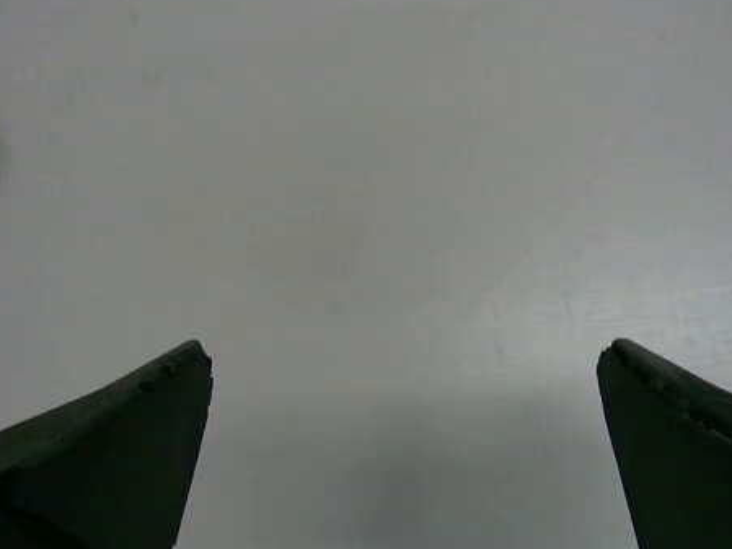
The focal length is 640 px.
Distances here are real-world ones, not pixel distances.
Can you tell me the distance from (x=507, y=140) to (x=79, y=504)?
32.2 cm

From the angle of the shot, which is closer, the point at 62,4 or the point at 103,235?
the point at 103,235

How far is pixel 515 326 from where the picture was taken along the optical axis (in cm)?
35.3

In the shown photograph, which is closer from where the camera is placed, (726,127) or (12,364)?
(726,127)

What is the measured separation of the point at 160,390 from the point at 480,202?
275mm

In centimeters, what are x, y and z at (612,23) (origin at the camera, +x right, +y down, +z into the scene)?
(14.3, -14.6, 35.8)

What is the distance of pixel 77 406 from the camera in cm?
10.7

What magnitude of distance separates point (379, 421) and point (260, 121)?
7.96 inches

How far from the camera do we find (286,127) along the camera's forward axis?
409mm

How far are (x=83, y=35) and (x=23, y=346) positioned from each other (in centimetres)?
22.0

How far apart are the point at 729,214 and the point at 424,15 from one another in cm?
21.5

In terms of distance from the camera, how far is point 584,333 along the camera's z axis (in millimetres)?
343

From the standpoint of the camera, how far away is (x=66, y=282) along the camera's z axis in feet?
1.43

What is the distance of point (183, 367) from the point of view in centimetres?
13.3

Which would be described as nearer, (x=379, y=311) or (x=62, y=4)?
(x=379, y=311)

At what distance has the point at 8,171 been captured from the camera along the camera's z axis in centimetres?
46.1

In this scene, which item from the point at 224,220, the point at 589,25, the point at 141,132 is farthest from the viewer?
the point at 141,132

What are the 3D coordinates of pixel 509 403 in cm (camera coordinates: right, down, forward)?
(7.9, 7.0, 34.8)

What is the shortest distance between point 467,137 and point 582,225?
8.6cm

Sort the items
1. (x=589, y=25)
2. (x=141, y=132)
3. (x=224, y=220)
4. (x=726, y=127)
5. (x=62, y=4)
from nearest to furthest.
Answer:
1. (x=726, y=127)
2. (x=589, y=25)
3. (x=224, y=220)
4. (x=141, y=132)
5. (x=62, y=4)

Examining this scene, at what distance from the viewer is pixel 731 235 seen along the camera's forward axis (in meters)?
0.33

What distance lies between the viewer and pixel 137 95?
442mm

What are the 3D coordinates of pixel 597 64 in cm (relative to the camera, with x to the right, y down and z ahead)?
(13.5, -12.2, 36.0)
